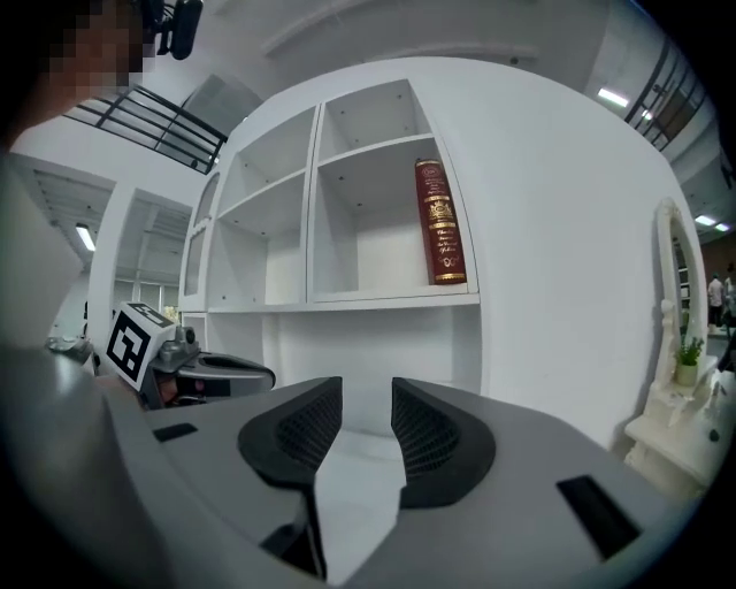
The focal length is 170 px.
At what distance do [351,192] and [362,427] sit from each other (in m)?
0.758

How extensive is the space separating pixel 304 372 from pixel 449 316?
55.3 centimetres

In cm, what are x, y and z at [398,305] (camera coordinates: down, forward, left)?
(1.9, 26.3, -4.8)

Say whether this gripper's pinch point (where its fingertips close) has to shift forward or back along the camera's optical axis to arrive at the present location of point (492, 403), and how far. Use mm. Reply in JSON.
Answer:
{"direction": "back", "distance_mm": 42}

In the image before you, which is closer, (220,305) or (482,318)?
(482,318)

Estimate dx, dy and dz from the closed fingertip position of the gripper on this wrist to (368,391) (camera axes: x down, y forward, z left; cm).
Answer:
(27.4, 42.5, -1.2)

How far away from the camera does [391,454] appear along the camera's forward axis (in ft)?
1.572

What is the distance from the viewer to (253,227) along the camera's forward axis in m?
0.580

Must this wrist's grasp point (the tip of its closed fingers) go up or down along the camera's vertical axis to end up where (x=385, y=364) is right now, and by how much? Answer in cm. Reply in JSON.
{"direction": "down", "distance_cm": 17.1}

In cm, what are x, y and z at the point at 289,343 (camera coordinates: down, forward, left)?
(20.1, 64.7, 31.0)

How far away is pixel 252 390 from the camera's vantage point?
15.3 cm

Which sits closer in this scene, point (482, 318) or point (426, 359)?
point (482, 318)

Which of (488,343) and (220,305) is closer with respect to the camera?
(488,343)

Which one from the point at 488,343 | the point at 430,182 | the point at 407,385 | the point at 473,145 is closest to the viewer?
the point at 407,385

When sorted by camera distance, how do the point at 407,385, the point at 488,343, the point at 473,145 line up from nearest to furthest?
1. the point at 407,385
2. the point at 488,343
3. the point at 473,145

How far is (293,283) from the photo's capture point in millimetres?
639

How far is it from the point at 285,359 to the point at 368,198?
669mm

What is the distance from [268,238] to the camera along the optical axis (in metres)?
0.690

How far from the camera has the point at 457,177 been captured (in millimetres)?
248

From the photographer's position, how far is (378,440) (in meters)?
0.502

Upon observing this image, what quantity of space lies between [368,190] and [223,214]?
489 millimetres

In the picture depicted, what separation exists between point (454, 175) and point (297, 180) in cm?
36.2

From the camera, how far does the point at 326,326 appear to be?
59.7 cm

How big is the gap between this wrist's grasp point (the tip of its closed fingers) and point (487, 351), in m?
0.213

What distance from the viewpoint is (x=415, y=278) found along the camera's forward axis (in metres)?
0.500

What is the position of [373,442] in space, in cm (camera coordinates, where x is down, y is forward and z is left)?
(53.0, 50.6, -2.2)

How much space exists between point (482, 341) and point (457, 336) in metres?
0.269
